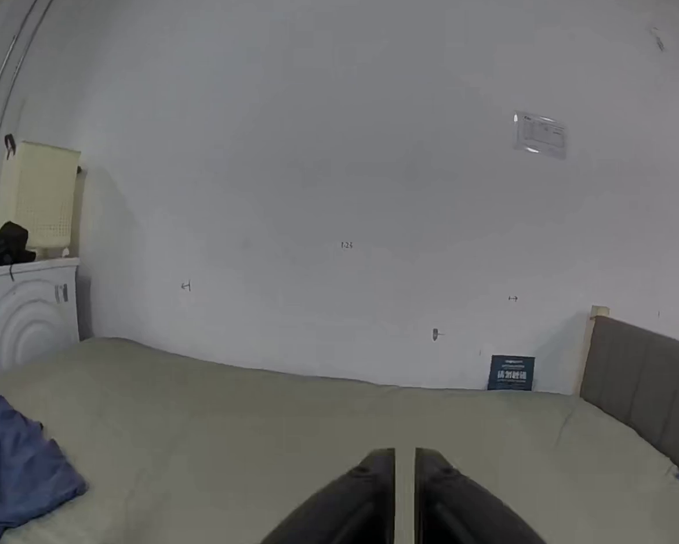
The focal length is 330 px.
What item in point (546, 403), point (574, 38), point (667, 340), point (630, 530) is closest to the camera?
point (630, 530)

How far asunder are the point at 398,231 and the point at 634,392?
925mm

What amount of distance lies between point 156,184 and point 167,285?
16.65 inches

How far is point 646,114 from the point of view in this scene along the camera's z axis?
0.922 m

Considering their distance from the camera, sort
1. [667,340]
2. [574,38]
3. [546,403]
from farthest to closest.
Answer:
[574,38], [546,403], [667,340]

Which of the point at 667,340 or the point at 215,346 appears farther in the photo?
the point at 215,346

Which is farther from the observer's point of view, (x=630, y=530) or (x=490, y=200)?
(x=490, y=200)

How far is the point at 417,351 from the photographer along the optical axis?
3.698 feet

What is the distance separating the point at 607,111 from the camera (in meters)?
0.965

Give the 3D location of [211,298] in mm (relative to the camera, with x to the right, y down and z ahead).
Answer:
(-505, 94, 1246)

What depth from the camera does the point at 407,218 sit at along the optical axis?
1.122 meters

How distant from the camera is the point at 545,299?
1.046 m

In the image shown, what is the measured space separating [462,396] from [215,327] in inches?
37.51

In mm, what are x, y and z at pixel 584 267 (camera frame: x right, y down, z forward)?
(917, -40, 1014)

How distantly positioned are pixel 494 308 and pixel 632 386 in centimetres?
55.6

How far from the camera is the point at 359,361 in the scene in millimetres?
1160

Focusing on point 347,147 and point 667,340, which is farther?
point 347,147

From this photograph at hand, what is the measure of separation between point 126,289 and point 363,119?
1220 mm

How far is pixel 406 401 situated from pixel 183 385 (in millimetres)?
702

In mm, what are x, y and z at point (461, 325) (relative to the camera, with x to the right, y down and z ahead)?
(429, 187, 1101)

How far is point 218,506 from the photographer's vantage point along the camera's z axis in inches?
17.52

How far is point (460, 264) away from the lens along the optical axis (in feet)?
3.600

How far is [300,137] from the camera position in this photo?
116.8 centimetres
